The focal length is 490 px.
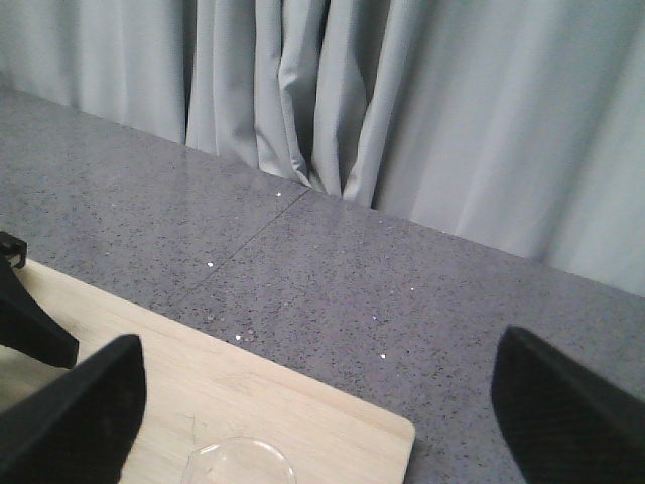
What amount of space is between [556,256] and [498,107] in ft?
0.651

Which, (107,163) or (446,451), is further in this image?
(107,163)

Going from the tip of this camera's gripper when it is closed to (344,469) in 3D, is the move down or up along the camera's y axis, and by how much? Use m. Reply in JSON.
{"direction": "down", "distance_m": 0.109}

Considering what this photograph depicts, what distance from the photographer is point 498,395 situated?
0.103 metres

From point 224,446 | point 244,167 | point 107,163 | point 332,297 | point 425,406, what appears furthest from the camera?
point 244,167

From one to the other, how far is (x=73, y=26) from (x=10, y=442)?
78.8cm

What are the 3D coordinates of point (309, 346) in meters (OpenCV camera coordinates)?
(-0.013, 0.094, 0.404)

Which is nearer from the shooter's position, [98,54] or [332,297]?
[332,297]

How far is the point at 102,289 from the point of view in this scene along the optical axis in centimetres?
41.9

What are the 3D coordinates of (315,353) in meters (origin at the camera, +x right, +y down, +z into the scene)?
(-0.008, 0.098, 0.398)

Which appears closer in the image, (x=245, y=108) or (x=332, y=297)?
(x=332, y=297)

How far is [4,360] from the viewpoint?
32.0cm

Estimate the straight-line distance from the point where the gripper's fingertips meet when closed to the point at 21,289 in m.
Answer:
0.187

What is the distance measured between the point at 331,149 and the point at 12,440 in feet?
1.864

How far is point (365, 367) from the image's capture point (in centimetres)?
39.5

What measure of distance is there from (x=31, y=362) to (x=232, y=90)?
0.424m

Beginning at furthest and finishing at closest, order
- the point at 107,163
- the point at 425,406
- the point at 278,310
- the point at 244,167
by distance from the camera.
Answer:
the point at 244,167
the point at 107,163
the point at 278,310
the point at 425,406

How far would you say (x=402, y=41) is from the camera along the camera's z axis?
538 millimetres

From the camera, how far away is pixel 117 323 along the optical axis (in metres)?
0.365

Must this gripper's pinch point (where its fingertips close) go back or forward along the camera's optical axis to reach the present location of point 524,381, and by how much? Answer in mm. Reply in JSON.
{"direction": "back", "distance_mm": 25}

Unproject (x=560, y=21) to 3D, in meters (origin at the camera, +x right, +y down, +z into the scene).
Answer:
(0.230, -0.205, 0.487)

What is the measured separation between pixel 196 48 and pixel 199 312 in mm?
396

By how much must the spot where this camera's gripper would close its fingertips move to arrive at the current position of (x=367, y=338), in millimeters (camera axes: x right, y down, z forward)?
(35, 60, 308)

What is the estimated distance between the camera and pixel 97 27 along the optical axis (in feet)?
2.283

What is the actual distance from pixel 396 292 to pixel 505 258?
0.582ft

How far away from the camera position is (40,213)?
19.77 inches

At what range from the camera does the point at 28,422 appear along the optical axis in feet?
0.252
